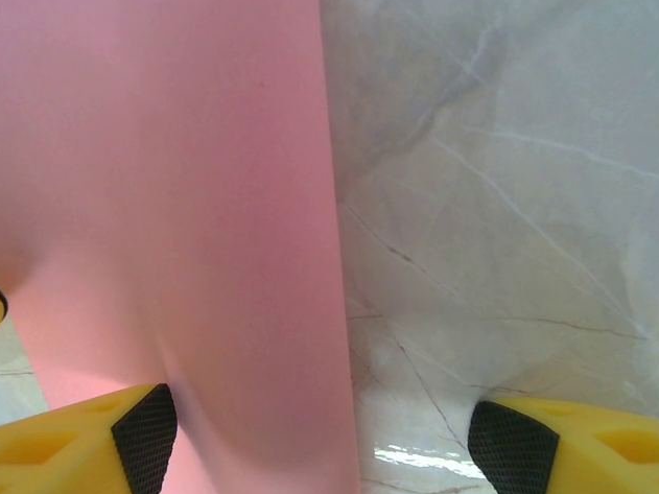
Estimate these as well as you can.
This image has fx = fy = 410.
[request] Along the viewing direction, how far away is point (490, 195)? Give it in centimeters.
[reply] 6.4 cm.
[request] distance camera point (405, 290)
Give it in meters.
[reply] 0.073 m.
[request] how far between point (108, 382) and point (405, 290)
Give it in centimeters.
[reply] 7.4 cm.
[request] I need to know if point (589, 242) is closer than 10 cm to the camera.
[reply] Yes.
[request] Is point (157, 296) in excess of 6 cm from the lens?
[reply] Yes.
